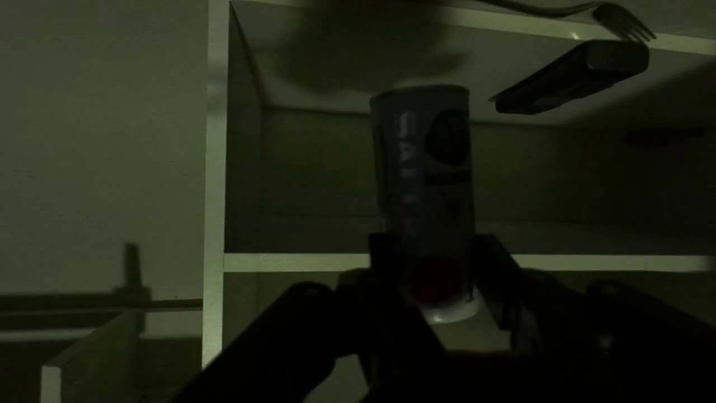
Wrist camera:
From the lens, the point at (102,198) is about 630 mm away.
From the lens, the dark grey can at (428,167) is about 154 mm away.
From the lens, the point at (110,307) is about 641 mm away.
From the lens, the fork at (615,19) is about 298 mm away.
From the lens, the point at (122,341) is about 579 mm away.
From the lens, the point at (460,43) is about 344 mm away.
